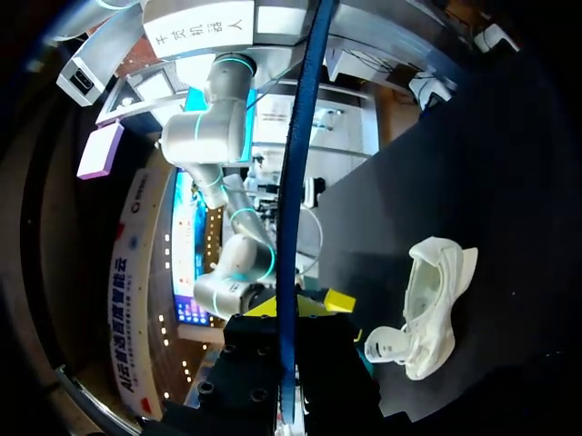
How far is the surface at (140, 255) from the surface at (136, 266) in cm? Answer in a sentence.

The surface at (140, 255) and the surface at (136, 266) are 37 cm apart.

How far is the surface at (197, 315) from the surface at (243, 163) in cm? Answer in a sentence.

The surface at (197, 315) and the surface at (243, 163) are 691 cm apart.

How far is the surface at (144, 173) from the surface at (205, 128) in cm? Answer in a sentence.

The surface at (144, 173) and the surface at (205, 128) are 642 cm apart.

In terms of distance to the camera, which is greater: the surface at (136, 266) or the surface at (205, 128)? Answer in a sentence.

Depth comparison of the surface at (136, 266) and the surface at (205, 128): the farther is the surface at (136, 266).

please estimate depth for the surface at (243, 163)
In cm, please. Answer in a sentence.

The picture puts the surface at (243, 163) at a depth of 151 cm.

